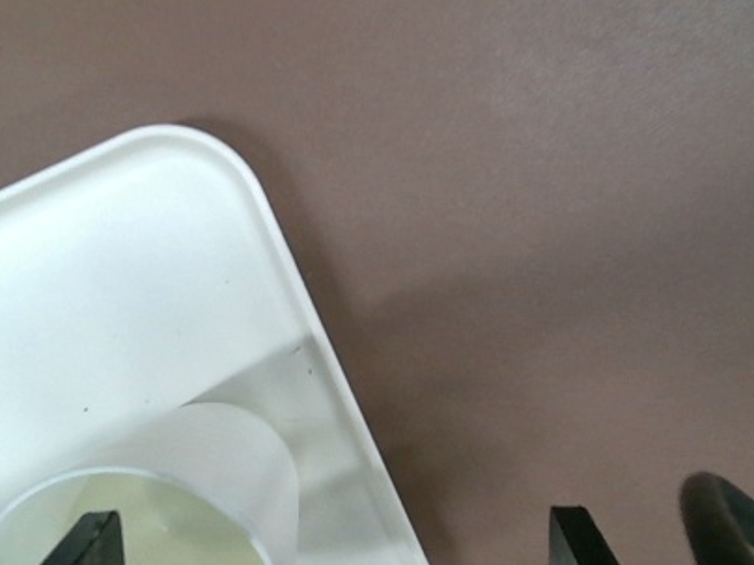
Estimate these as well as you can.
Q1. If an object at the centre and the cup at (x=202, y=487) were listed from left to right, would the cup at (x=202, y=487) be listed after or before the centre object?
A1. before

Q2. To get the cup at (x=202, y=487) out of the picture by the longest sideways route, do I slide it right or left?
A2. right

